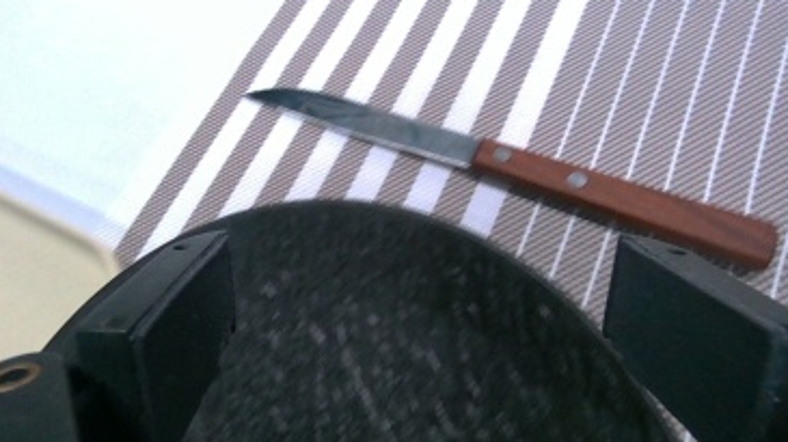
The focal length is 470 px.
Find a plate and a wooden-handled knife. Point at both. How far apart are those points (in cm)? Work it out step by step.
Plate: pixel (383, 283), depth ~ 15.0 cm
Wooden-handled knife: pixel (523, 169), depth ~ 16.7 cm
Difference in the image plane ~ 6.3 cm
Depth difference = 16.7 - 15.0 = 1.7 cm
Total distance = sqrt(difference in the image plane**2 + depth difference**2) = sqrt(6.3**2 + 1.7**2) = 6.5 cm
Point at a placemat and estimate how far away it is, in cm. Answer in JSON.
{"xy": [674, 78], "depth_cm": 18.3}
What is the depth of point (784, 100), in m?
0.17
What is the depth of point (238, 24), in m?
0.23
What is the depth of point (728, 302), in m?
0.07
